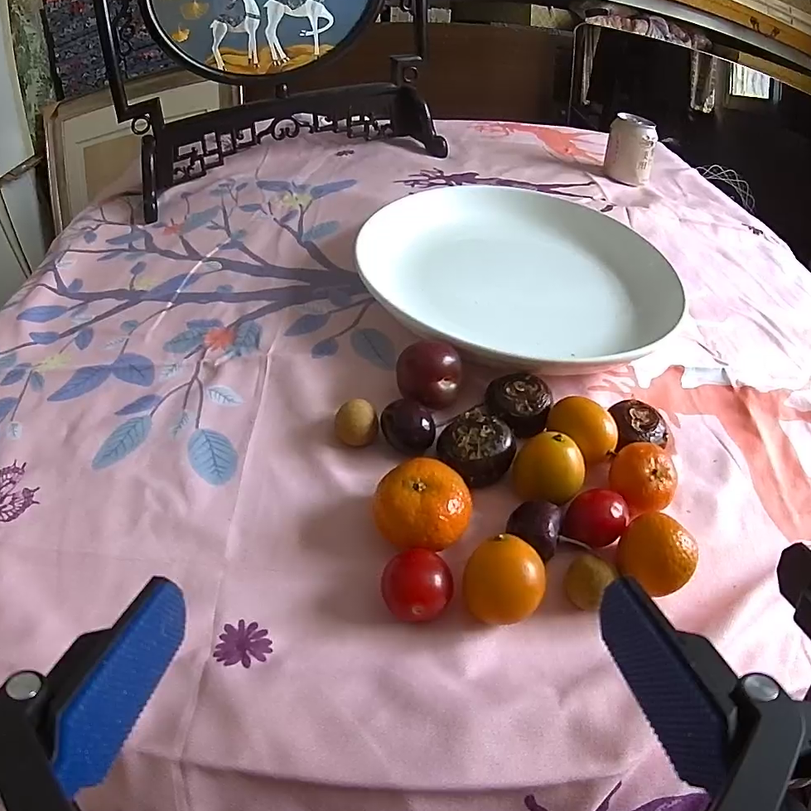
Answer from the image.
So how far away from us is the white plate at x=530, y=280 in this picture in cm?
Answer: Approx. 38 cm
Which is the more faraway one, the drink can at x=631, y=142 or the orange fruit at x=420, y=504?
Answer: The drink can
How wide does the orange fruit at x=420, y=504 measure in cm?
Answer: Approx. 4 cm
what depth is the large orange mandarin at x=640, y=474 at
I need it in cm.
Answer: Approx. 23 cm
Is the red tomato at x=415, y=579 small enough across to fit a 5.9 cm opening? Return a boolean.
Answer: True
